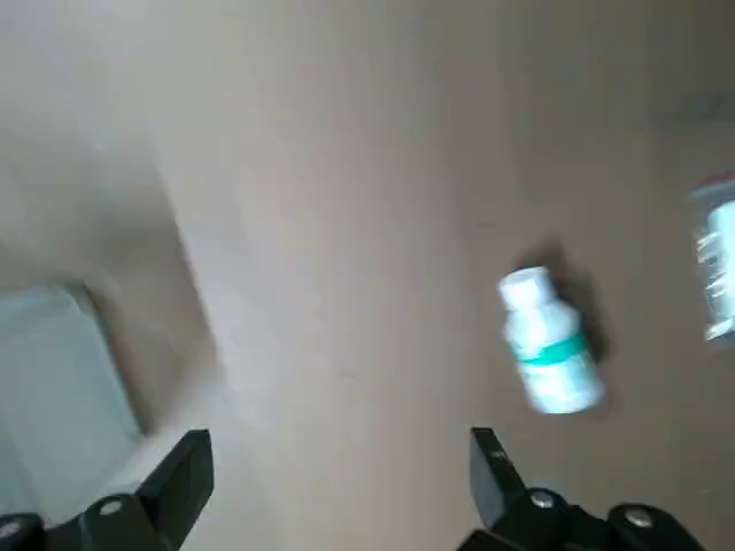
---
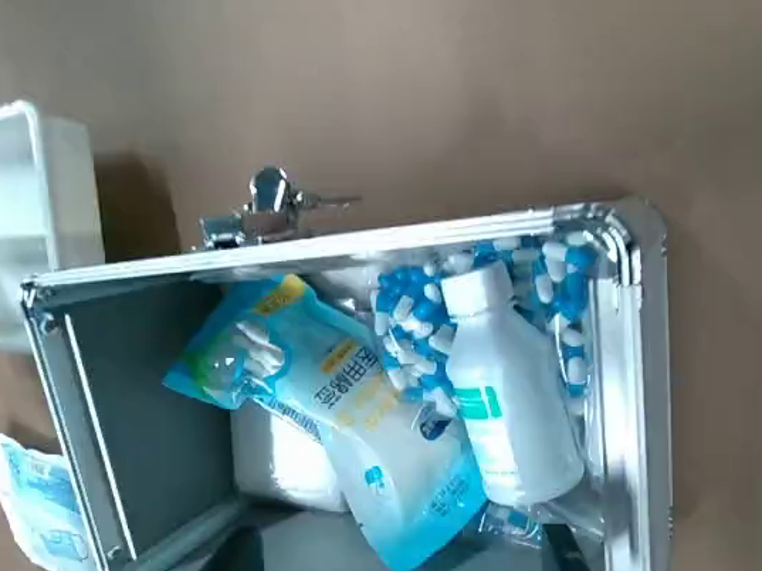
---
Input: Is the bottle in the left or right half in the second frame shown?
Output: right
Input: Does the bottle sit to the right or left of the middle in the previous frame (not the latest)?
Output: right
